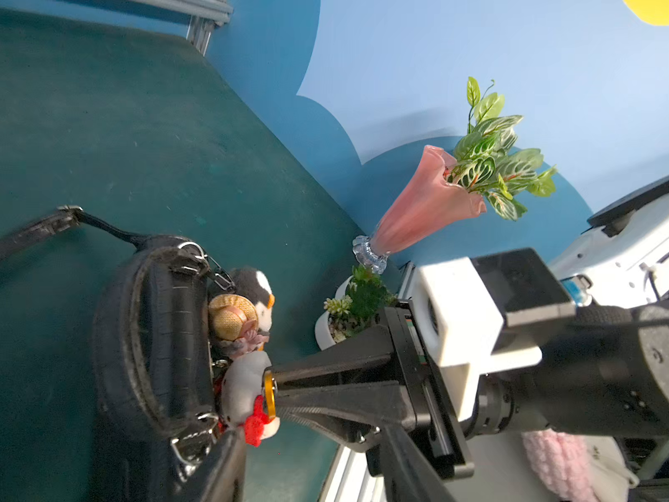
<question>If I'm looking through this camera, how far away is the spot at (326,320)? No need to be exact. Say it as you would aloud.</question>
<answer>Thirty-eight centimetres</answer>
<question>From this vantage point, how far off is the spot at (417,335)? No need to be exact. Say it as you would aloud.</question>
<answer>Eighteen centimetres</answer>
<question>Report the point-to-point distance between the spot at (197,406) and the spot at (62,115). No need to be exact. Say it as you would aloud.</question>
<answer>Thirty-eight centimetres</answer>
